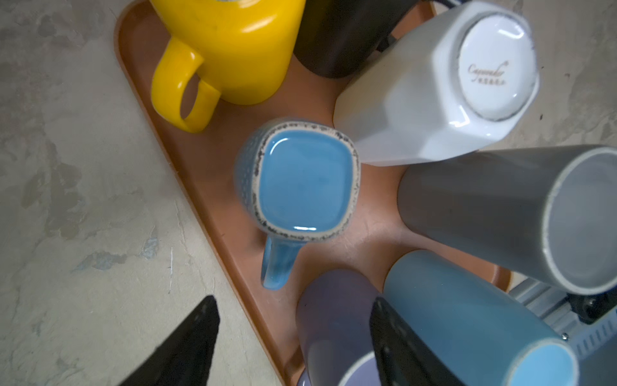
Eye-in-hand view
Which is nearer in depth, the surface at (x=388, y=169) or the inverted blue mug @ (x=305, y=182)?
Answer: The inverted blue mug @ (x=305, y=182).
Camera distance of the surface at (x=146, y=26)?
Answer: Approximately 17.5 cm.
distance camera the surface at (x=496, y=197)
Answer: Approximately 13.2 cm.
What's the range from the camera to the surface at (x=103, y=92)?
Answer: Approximately 17.6 cm.
